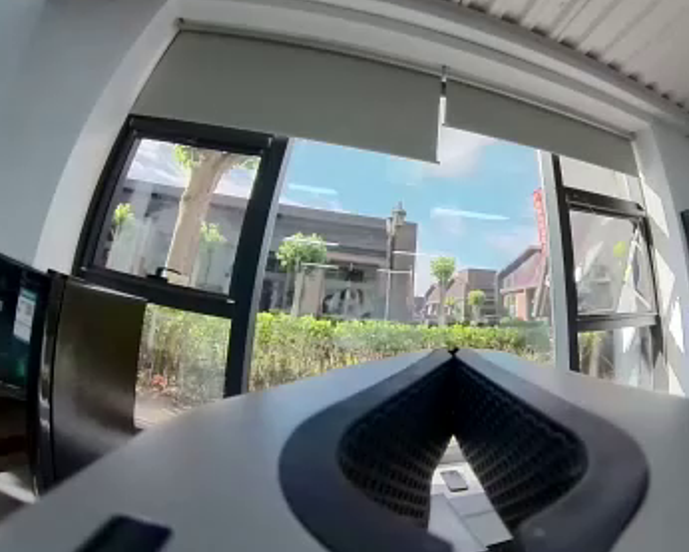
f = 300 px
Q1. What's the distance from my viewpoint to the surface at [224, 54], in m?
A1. 1.51 meters

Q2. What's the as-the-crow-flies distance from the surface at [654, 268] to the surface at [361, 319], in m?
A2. 2.17 meters

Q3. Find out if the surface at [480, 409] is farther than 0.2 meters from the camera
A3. No

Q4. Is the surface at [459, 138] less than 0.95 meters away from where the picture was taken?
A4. No

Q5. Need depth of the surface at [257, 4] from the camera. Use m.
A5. 1.33 meters

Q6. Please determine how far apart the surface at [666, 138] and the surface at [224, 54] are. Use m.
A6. 3.39 meters

